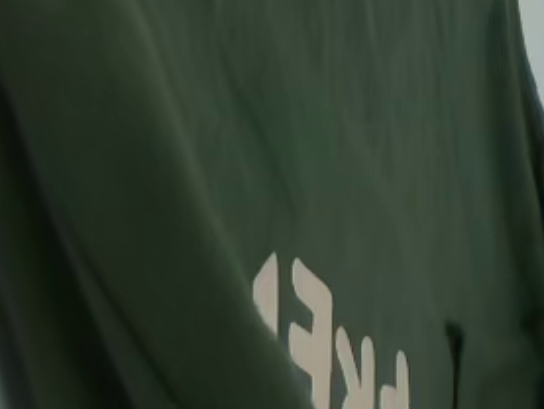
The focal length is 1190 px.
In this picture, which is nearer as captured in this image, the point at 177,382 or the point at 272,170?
the point at 177,382

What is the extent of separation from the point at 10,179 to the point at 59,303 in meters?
0.02

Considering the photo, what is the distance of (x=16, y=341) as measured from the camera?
0.713 ft

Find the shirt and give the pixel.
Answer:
(226, 233)

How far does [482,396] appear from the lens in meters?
0.49

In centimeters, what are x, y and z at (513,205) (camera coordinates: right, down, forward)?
(11.1, 0.1, 56.6)

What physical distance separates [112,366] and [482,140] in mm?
354

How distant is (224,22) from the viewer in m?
0.31

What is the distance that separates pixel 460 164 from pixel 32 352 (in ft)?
1.04

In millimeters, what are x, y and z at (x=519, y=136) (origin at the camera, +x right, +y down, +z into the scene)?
(115, -31, 576)

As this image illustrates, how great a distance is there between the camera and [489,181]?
546 millimetres

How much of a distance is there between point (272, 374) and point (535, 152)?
401mm

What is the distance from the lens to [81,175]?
0.694ft

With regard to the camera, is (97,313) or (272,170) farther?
(272,170)

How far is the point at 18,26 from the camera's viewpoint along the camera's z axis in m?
0.21

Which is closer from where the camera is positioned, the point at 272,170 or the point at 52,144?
the point at 52,144

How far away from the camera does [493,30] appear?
583 mm

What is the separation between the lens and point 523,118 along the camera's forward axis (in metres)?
0.59
